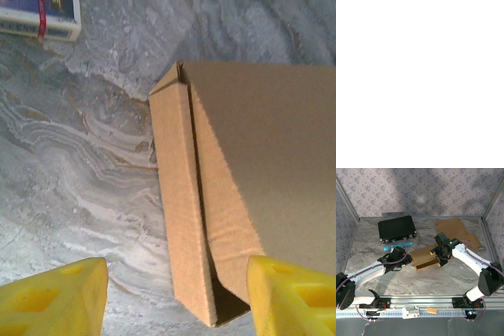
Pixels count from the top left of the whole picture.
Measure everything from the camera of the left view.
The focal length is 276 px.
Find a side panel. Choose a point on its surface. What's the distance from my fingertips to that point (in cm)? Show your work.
Where the fingertips would meet: pixel (176, 271), depth: about 9.3 cm
Side panel: pixel (186, 211), depth: about 15.7 cm
Forward = object depth - fingertip depth = 15.7 - 9.3 = 6.4 cm
Right of the fingertips: about 0.7 cm
Down from the fingertips: about -1.1 cm
Distance = sqrt(forward^2 + right^2 + down^2) = sqrt(6.4^2 + 0.7^2 + (-1.1)^2) = 6.5 cm
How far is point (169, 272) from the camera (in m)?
0.190
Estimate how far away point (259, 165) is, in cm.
14.2
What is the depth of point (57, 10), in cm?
13.2
